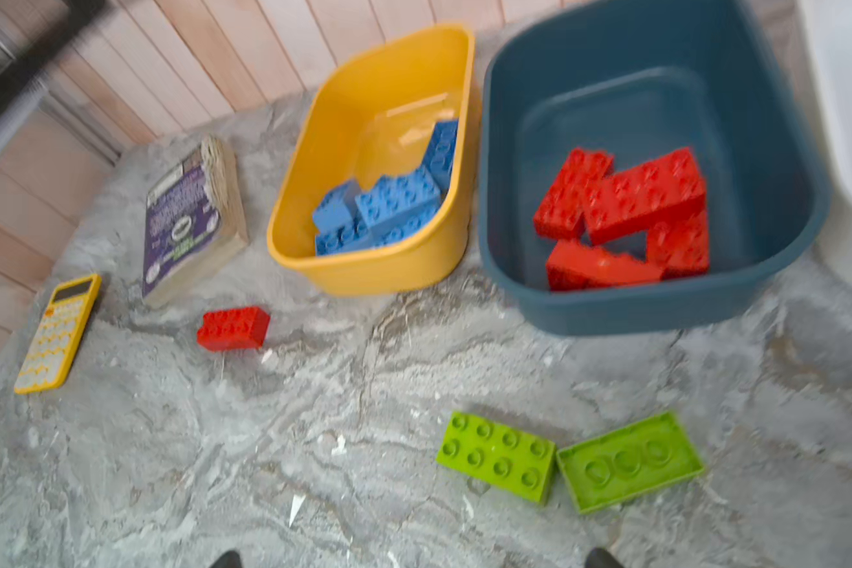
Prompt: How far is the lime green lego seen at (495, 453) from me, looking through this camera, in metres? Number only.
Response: 0.247

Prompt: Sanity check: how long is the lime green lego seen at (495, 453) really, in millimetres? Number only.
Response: 64

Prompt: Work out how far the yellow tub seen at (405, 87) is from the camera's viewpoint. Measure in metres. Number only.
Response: 0.444

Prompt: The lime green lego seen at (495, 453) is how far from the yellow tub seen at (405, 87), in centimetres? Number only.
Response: 36.1

